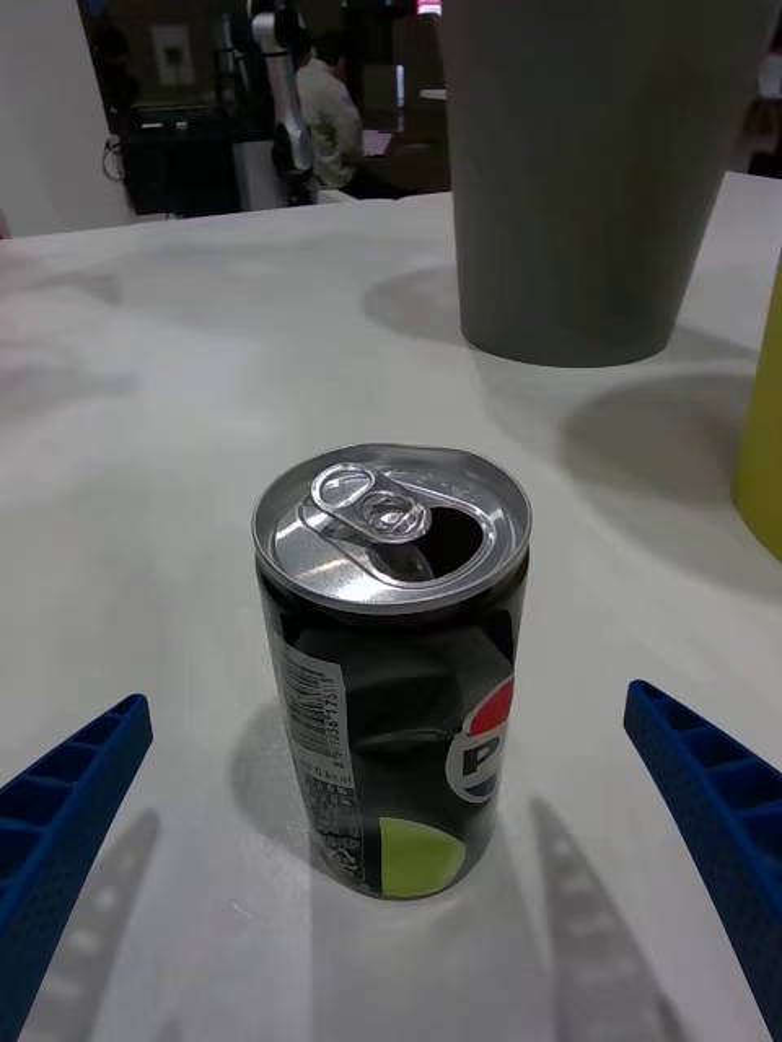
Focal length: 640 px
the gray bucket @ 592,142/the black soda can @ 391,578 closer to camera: the black soda can
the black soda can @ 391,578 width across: 4.5 centimeters
